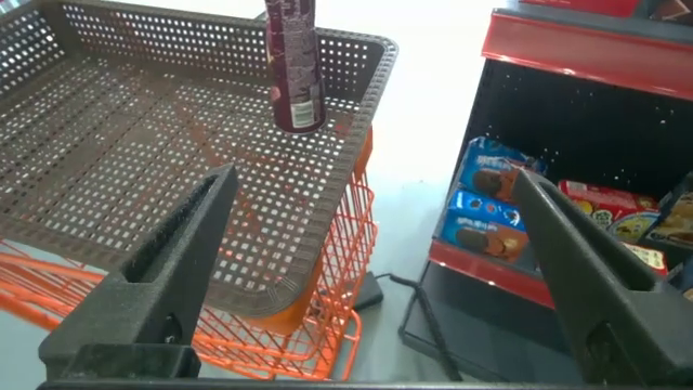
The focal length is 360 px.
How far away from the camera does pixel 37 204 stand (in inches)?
14.76

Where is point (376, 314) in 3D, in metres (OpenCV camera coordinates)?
(0.092, 0.351, 1.076)

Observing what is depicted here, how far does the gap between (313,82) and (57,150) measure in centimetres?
32.6

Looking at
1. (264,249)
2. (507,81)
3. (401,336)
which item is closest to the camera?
(264,249)

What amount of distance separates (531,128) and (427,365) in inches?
26.64

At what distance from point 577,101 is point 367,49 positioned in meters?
0.428

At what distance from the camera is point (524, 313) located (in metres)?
0.986

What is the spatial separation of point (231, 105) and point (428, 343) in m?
0.798

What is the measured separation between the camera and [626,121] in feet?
1.967

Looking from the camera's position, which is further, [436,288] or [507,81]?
[436,288]

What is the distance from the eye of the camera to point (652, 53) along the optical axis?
0.314 meters

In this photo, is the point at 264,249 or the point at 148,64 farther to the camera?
the point at 148,64

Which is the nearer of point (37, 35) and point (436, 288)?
point (37, 35)

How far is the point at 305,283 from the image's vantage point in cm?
24.7

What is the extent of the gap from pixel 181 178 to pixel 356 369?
31.45 inches

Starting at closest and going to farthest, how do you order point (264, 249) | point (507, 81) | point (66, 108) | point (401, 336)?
point (264, 249) → point (66, 108) → point (507, 81) → point (401, 336)

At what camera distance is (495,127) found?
728 mm

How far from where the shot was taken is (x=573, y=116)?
0.636 meters

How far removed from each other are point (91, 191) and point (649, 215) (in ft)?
2.682

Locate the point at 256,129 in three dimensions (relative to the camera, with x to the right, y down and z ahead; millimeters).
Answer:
(-114, -88, 446)

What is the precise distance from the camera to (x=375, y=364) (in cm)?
98.6

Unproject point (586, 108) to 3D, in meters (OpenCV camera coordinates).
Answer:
(0.424, -0.160, 0.619)

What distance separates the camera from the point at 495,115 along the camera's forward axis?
0.715 m
